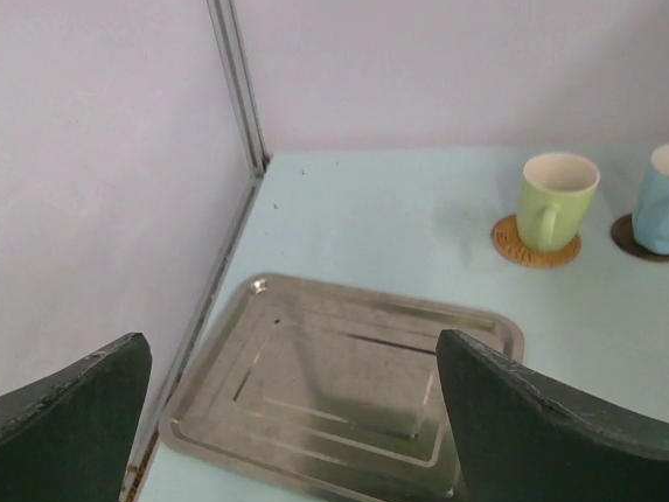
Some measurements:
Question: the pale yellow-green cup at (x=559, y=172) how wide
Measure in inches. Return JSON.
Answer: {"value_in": 3.0}

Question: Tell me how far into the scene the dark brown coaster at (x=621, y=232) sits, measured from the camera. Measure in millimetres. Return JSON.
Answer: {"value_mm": 639}

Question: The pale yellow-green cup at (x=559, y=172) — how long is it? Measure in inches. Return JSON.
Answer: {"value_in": 4.7}

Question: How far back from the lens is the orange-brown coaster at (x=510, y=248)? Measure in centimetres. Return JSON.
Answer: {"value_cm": 65.4}

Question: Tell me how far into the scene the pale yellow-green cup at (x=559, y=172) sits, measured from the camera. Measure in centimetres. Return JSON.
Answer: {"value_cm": 60.3}

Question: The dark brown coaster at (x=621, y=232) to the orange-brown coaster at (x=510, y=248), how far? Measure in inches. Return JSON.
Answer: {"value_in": 5.5}

